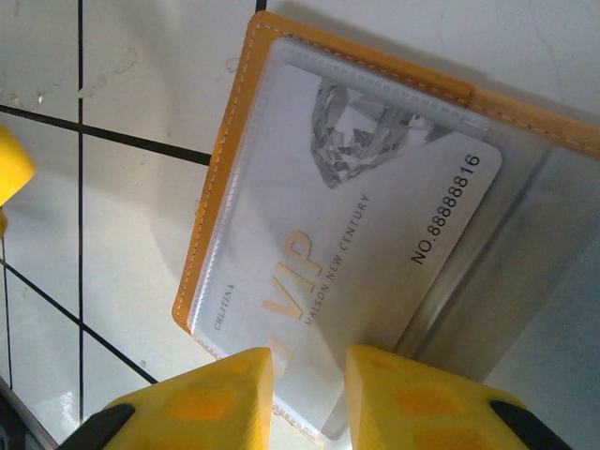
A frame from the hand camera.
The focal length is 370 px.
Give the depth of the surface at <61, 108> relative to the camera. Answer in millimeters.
Close to 173 millimeters.

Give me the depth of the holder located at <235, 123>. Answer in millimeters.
Around 102 millimeters.

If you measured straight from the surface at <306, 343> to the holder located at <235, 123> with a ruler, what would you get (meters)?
I'd say 0.063 meters.

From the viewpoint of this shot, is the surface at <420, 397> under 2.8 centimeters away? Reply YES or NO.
NO

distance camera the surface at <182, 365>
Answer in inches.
5.8 inches.

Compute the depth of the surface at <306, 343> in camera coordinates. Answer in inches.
Depth: 3.9 inches.

